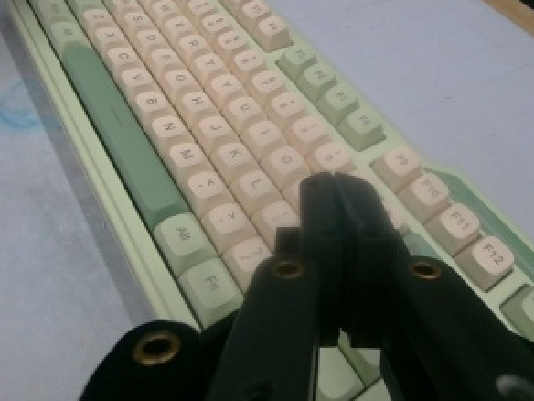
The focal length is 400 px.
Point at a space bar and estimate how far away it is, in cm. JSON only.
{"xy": [149, 184], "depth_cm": 16.6}
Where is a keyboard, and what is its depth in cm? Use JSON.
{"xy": [209, 108], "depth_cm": 19.4}
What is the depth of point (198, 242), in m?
0.154
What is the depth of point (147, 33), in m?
0.219
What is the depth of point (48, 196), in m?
0.185
